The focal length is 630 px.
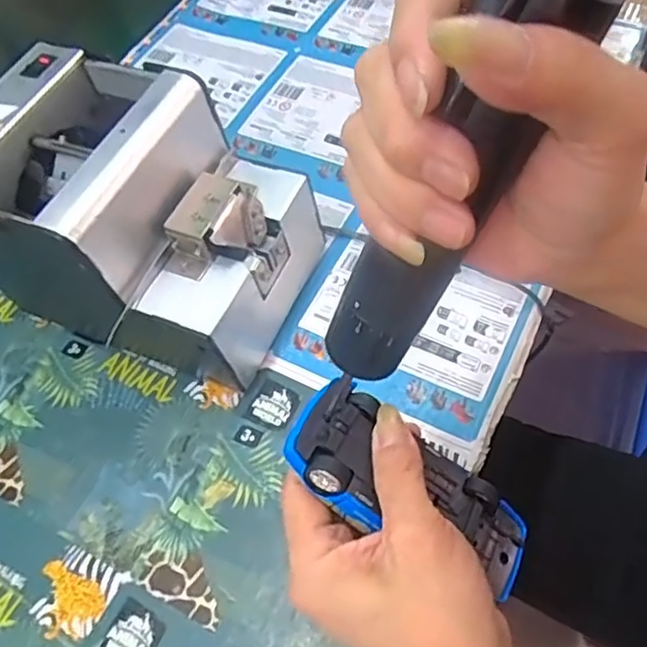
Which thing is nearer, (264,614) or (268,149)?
(264,614)

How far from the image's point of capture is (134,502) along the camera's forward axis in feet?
1.298

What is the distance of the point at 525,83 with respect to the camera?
5.50 inches

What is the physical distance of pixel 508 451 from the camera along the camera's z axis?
0.570m

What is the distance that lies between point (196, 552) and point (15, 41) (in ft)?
3.770

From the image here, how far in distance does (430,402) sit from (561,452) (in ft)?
0.747

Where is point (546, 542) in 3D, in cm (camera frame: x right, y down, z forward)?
(19.1, 18.5, 54.1)

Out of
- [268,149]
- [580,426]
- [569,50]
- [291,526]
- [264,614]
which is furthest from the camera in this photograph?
[580,426]

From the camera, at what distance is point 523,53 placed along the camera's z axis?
13.8cm

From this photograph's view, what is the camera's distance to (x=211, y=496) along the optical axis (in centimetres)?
39.0

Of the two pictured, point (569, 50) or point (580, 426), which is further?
point (580, 426)

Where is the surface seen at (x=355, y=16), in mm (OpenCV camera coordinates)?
(32, -308, 606)

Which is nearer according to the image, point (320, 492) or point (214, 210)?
point (320, 492)

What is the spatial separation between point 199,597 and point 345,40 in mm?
482

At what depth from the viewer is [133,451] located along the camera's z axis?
0.412m

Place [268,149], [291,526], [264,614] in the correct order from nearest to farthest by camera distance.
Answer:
[291,526] < [264,614] < [268,149]

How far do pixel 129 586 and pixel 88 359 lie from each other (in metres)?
0.154

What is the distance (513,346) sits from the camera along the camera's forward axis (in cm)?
39.4

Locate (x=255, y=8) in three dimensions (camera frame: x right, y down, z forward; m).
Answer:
(-0.071, -0.329, 0.640)

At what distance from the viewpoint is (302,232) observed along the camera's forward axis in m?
0.416

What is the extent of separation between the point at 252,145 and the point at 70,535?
31.8 cm

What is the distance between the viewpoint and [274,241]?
388mm

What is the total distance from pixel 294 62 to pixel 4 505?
420 mm
